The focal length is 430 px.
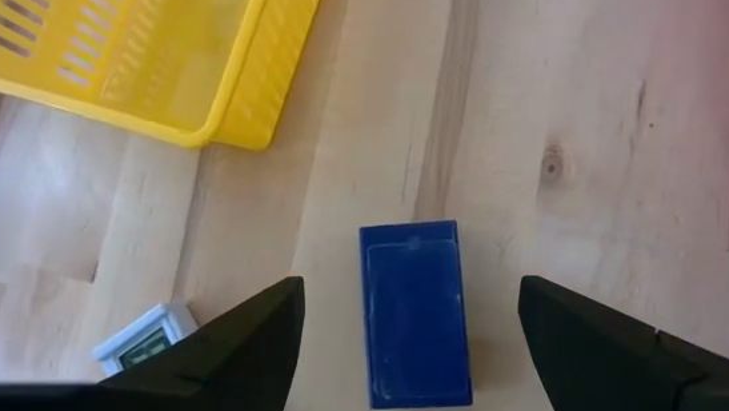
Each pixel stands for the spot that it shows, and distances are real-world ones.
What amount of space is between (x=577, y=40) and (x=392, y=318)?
4.78 inches

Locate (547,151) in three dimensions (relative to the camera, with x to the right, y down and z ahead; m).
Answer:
(0.066, -0.020, 0.154)

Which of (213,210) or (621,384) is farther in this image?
(213,210)

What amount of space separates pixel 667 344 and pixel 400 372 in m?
0.084

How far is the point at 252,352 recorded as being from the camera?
0.073 metres

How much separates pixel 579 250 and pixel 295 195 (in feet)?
0.349

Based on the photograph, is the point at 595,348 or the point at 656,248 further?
the point at 656,248

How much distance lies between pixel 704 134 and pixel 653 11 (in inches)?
1.92

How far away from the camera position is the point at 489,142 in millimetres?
159

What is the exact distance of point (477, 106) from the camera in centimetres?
16.2

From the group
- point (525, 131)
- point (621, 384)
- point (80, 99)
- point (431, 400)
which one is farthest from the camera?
point (80, 99)

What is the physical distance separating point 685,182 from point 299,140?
14.0 cm

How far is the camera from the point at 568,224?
0.150 metres

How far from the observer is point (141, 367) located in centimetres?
6.2

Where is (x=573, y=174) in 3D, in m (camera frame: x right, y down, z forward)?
(0.075, -0.011, 0.152)

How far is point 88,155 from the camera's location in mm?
192

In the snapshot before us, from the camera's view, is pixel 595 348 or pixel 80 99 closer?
pixel 595 348

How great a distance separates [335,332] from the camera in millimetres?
160

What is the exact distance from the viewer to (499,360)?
0.148 metres

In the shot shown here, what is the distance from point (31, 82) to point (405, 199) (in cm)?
15.2

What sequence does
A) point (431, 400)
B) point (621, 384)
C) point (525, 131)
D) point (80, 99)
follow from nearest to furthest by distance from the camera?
point (621, 384) → point (431, 400) → point (525, 131) → point (80, 99)

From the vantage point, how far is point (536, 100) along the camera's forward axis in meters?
0.158

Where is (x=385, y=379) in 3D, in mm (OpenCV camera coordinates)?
(7, 56, 137)
